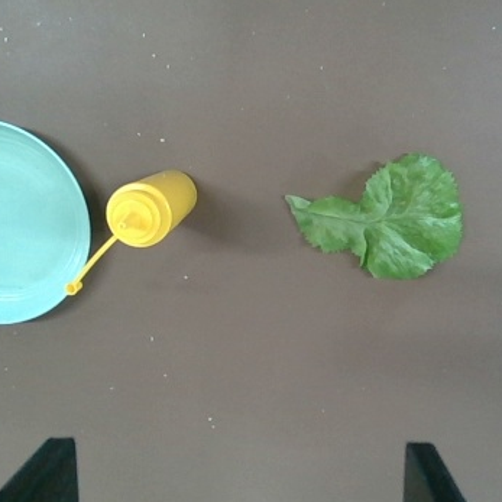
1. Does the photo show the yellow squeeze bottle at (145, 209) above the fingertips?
Yes.
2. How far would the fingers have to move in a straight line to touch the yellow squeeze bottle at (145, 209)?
It's 10.3 inches.
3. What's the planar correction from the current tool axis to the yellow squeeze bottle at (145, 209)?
Go 3.3 inches to the left and 2.4 inches up.
